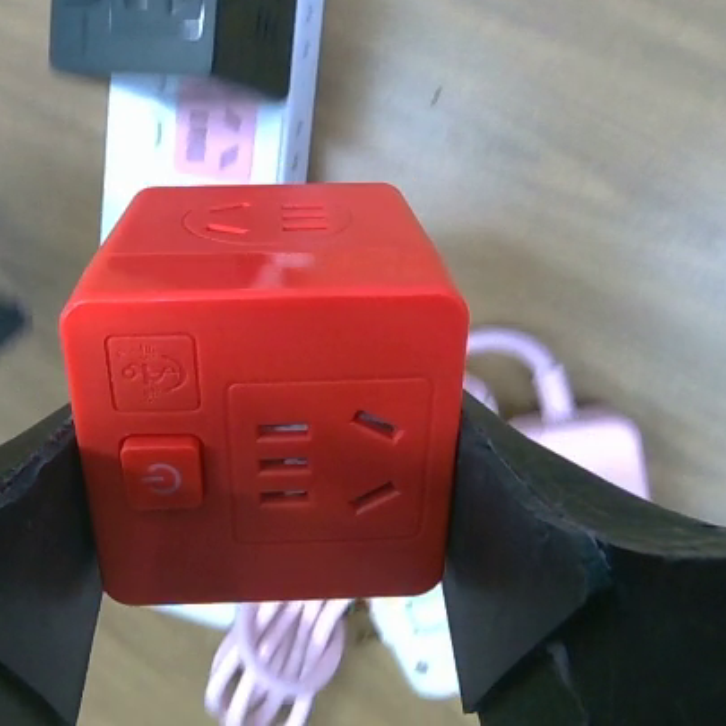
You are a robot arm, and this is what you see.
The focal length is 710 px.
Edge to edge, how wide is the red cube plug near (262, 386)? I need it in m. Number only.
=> 0.058
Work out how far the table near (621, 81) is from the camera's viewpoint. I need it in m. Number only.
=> 0.246
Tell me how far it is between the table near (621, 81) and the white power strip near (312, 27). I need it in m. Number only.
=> 0.114
